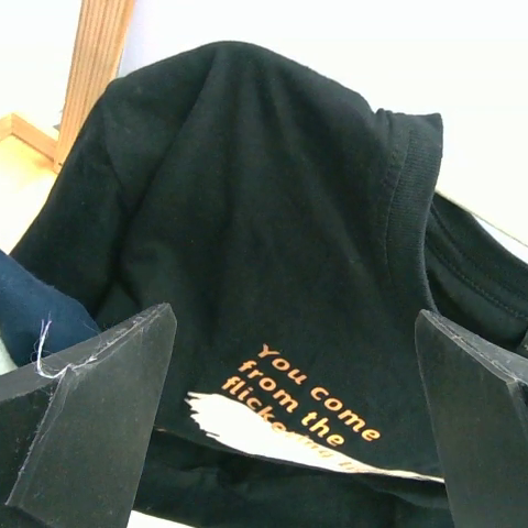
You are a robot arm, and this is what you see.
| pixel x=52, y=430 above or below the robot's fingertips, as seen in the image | below |
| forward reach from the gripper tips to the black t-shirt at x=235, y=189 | 2.4in |
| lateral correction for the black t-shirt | left: 1.0in |
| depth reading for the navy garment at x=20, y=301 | 5.4in |
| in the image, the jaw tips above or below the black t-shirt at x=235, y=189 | below |
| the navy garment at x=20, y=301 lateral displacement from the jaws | left: 3.5in |
